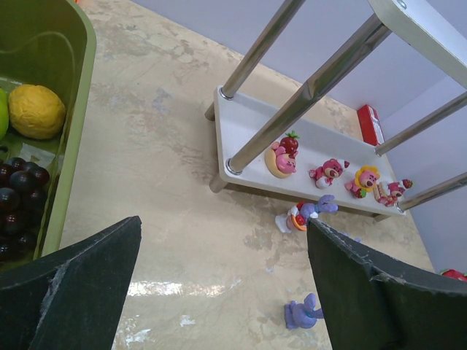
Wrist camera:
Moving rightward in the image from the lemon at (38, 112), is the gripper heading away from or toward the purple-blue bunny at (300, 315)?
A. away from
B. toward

B

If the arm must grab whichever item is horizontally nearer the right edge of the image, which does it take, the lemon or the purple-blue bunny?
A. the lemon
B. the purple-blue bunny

B

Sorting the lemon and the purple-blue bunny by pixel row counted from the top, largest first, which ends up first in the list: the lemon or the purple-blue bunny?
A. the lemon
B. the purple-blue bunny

B

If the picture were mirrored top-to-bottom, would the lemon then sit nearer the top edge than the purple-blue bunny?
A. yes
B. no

B

